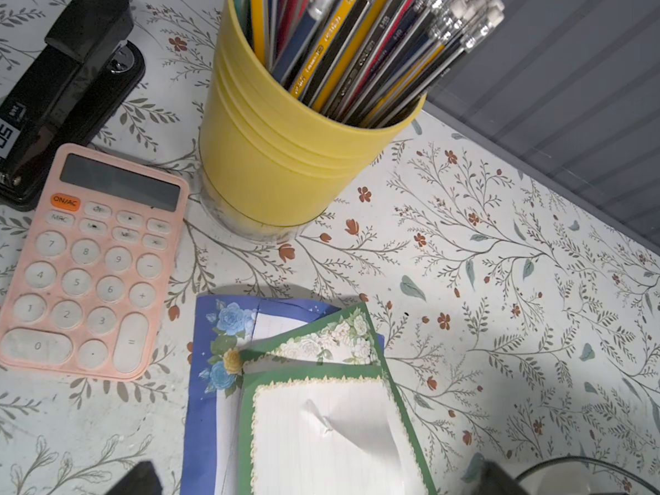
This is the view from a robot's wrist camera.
| the yellow pencil cup distance (gripper tips) | 0.146 m |
| the black stapler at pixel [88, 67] depth along approach from the gripper tips | 0.213 m |
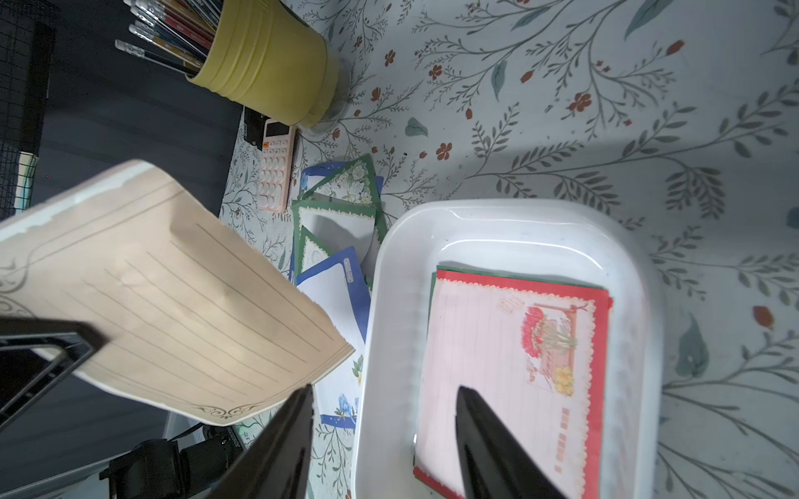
| the stationery paper at pixel [517, 335] distance (gripper tips) | 0.147 m |
